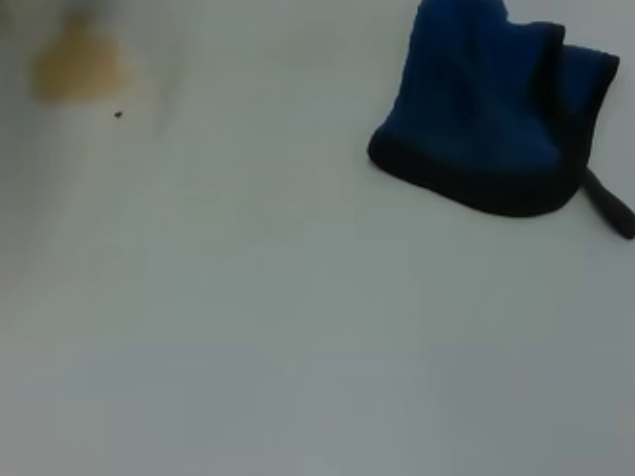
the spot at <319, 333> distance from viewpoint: 53.2 centimetres
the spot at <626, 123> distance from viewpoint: 59.3 centimetres
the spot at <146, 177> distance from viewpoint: 58.0 centimetres
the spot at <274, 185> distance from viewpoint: 57.6 centimetres
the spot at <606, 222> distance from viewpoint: 56.1 centimetres
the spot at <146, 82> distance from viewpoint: 61.2 centimetres
